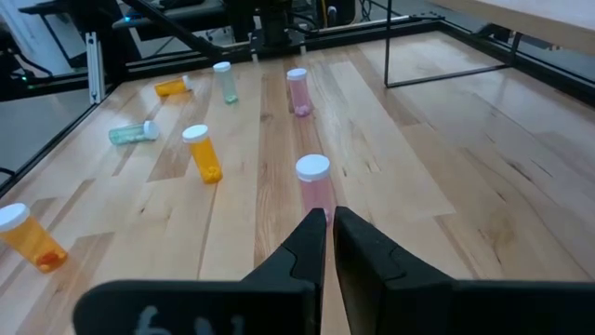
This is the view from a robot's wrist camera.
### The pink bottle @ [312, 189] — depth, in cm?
23.3

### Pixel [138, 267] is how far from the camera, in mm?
254

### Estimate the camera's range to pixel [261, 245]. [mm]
256

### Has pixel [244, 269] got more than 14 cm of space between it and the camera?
Yes

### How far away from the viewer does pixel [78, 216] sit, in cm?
31.7

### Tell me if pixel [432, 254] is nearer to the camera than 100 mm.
No

